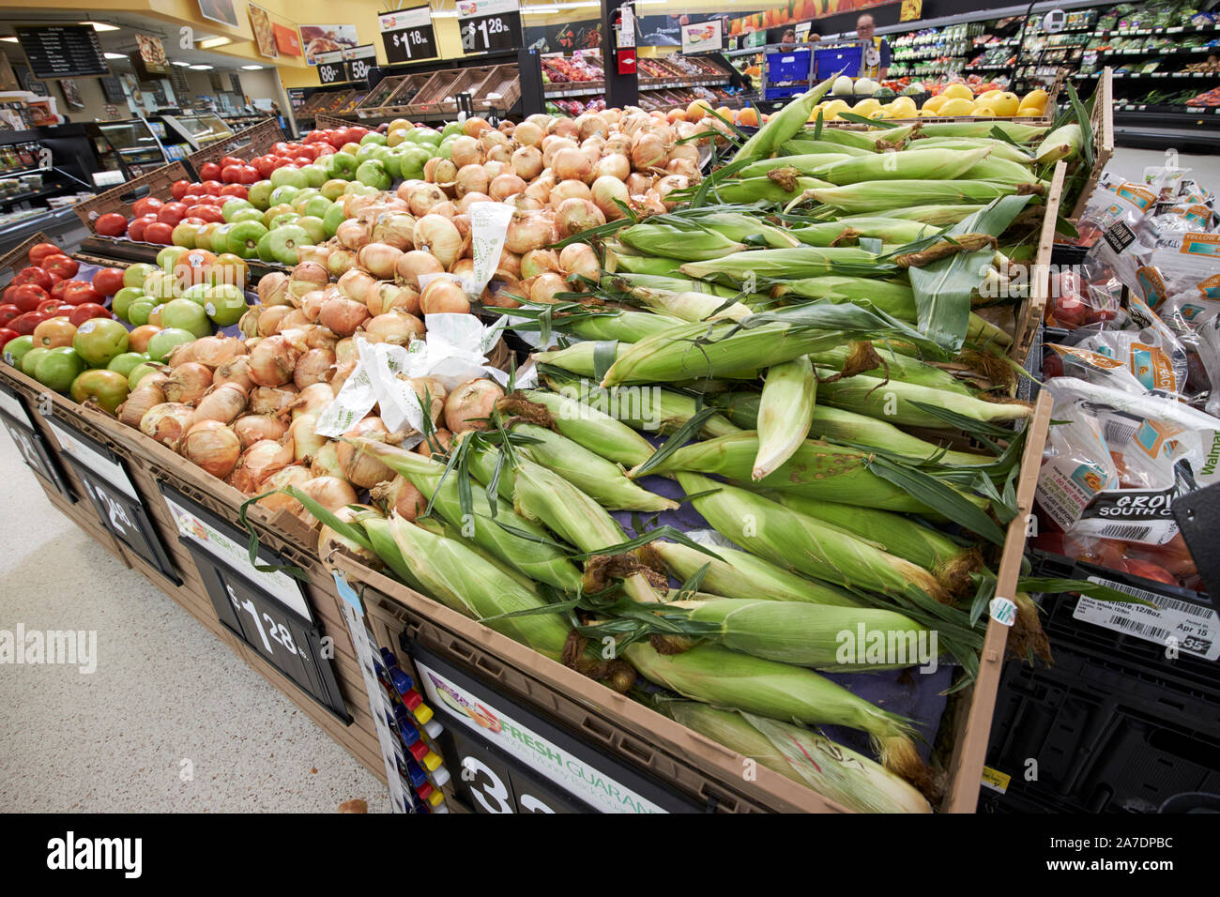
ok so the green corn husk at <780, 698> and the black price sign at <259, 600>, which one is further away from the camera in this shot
the black price sign
